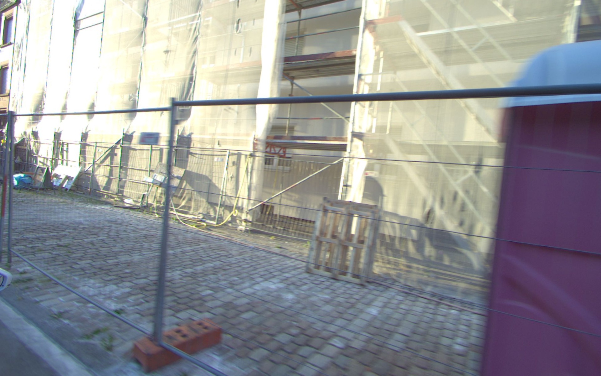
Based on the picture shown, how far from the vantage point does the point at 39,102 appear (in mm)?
15843

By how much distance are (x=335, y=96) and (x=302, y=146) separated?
6.72m

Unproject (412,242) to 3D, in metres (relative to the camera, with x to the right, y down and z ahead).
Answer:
(2.79, 1.12, 7.79)

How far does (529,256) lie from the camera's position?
1.42 meters

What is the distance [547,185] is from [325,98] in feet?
3.51

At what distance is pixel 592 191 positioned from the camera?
1.30 meters

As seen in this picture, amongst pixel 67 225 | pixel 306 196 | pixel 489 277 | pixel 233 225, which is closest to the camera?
pixel 489 277

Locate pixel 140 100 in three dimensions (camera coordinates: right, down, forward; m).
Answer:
(-7.21, -4.12, 13.77)

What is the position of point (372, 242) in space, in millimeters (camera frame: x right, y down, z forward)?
(1186, 741, 5215)

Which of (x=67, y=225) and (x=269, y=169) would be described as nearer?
(x=67, y=225)

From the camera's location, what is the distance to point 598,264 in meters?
1.27

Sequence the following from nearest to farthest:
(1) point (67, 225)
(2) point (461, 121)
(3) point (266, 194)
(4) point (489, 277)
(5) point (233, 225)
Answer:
(2) point (461, 121) → (4) point (489, 277) → (1) point (67, 225) → (5) point (233, 225) → (3) point (266, 194)

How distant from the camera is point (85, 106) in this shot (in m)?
16.3

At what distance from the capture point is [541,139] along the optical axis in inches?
56.7

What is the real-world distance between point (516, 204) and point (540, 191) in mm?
102

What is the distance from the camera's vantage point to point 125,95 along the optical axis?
14221 mm

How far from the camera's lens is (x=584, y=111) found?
134 cm

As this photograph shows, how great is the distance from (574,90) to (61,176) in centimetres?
1620

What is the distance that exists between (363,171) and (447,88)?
4713 millimetres

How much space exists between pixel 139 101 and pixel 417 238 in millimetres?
10584

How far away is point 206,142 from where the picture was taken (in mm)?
10120

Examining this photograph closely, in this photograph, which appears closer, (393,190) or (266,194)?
(393,190)

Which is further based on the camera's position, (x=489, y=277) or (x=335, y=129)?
(x=335, y=129)
